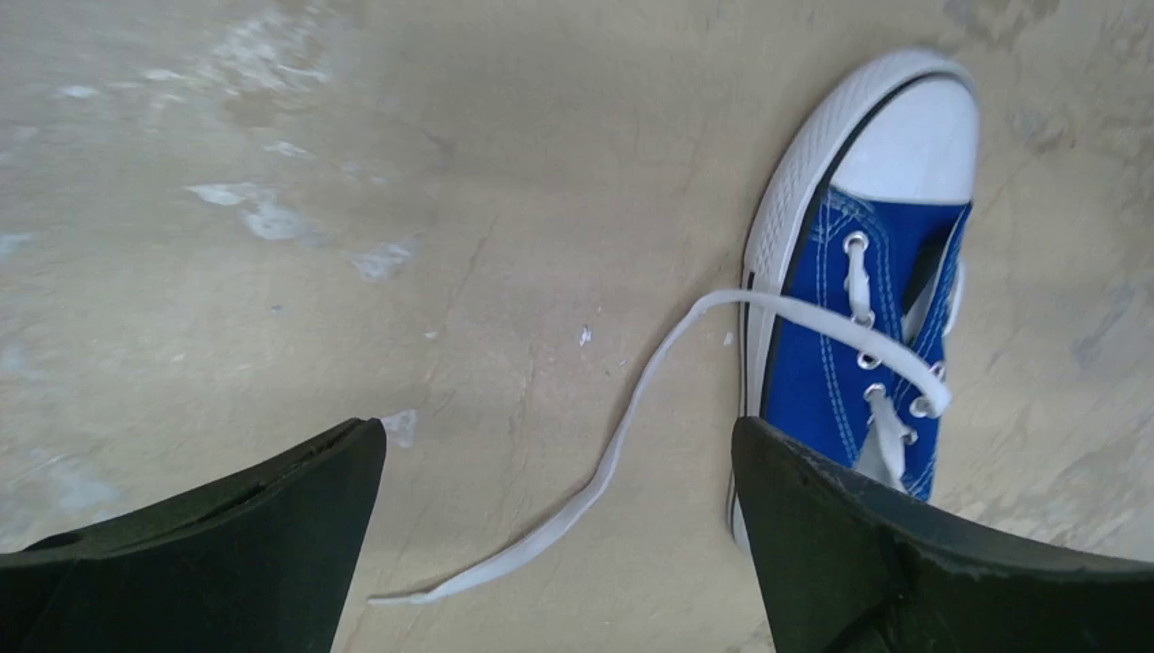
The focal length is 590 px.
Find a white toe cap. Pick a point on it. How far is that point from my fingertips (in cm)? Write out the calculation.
Where the fingertips would meet: at (555, 431), depth ~ 14.8 cm
White toe cap: at (911, 157), depth ~ 21.9 cm
Ahead = object depth - fingertip depth = 21.9 - 14.8 = 7.1 cm
Right of the fingertips ~ 13.0 cm
Down from the fingertips ~ -9.1 cm
Total distance = sqrt(ahead**2 + right**2 + down**2) = sqrt(7.1**2 + 13.0**2 + (-9.1)**2) = 17.4 cm
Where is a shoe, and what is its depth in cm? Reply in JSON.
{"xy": [863, 211], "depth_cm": 22.4}
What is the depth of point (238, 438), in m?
0.216
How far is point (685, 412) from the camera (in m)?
0.280
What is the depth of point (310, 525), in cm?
10.8
